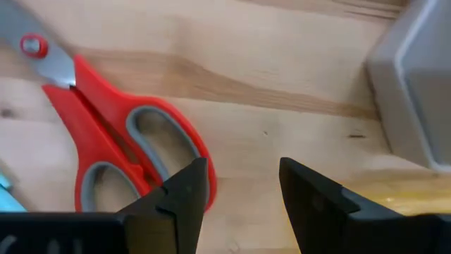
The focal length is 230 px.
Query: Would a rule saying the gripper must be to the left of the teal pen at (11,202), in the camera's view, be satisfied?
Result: no
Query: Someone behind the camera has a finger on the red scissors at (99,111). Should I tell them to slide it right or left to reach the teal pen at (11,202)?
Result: left
